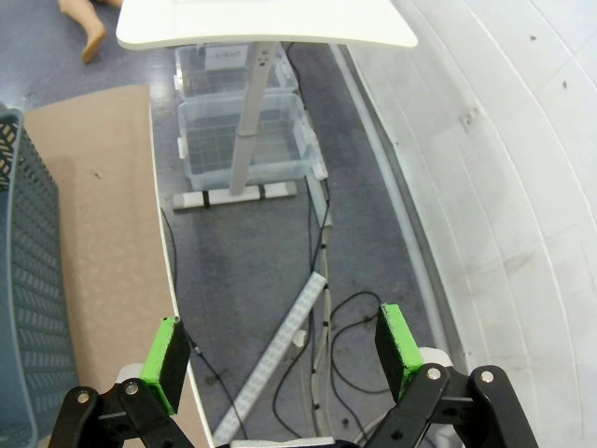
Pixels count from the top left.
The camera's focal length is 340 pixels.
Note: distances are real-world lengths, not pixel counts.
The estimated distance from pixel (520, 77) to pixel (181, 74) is 1.37 m.
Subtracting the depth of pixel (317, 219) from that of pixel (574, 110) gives -0.74 m.
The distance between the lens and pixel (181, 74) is 1.38 m.
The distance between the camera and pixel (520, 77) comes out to 0.80 m.
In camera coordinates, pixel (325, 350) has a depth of 1.22 m.
